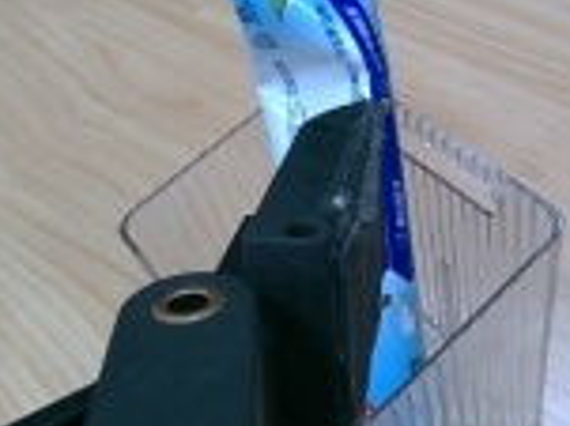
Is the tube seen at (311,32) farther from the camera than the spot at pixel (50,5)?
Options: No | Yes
No
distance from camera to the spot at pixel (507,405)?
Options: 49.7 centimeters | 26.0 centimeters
26.0 centimeters
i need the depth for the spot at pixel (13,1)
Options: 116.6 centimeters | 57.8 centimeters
57.8 centimeters
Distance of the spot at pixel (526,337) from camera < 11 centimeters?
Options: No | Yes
No
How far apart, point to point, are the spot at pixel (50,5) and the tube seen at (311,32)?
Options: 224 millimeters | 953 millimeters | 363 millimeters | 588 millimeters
363 millimeters
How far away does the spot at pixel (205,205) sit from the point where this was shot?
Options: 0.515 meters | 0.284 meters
0.284 meters
